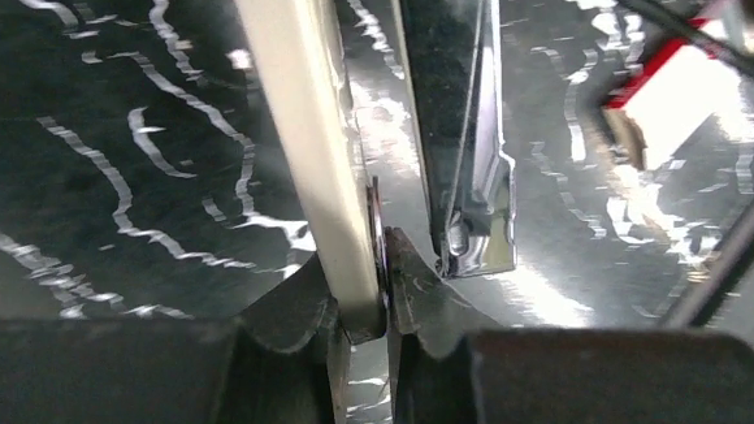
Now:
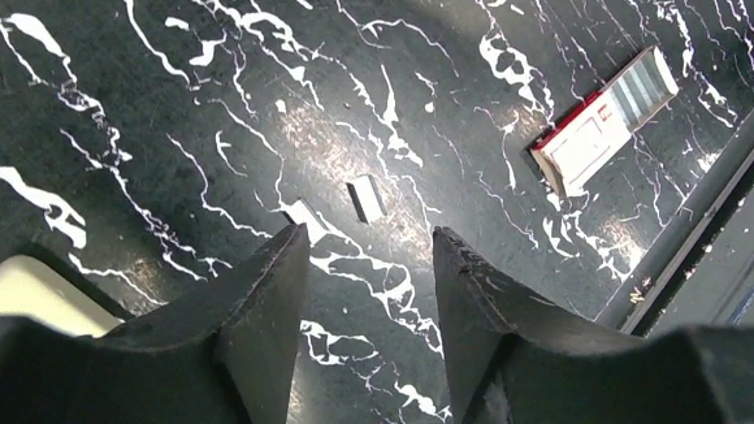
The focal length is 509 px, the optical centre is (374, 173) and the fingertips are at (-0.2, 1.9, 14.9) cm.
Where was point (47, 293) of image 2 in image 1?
out of view
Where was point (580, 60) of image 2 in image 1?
out of view
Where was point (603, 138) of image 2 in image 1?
[703, 86]
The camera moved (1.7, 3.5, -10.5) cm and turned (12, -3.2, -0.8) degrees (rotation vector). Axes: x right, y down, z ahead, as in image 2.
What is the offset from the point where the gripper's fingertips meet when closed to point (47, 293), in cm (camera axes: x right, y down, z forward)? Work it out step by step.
In image 1: out of view, so can't triangulate
Depth: about 22.3 cm
Right of the camera: about -14.6 cm
Down from the camera: about 5.3 cm
Offset = (right, down, depth) - fingertips = (-14.6, 5.3, 22.3) - (-0.2, 1.9, 14.9) = (-14.4, 3.4, 7.4) cm
Would the fingertips close on that exact spot? no
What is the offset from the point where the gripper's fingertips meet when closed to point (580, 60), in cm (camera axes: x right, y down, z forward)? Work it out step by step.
In image 1: out of view, so can't triangulate
Depth: about 34.8 cm
Right of the camera = (x - centre x) * depth / focal length = (580 - 374) * 34.8 / 509 = 14.1 cm
Down from the camera = (y - centre y) * depth / focal length = (60 - 173) * 34.8 / 509 = -7.7 cm
Offset = (right, down, depth) - fingertips = (14.1, -7.7, 34.8) - (-0.2, 1.9, 14.9) = (14.3, -9.6, 19.9) cm
Would the fingertips close on that exact spot? no
